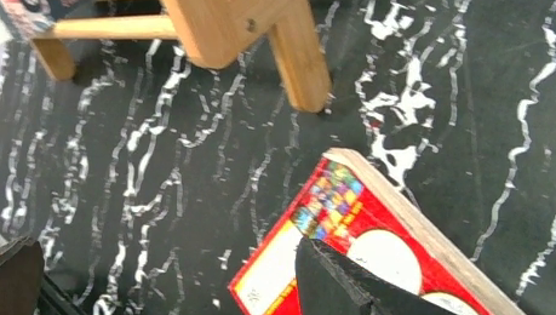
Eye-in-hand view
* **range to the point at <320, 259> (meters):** 0.126
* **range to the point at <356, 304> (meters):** 0.099
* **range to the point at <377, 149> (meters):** 0.331
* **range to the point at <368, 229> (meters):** 0.302
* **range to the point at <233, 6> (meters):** 0.275
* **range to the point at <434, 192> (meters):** 0.306
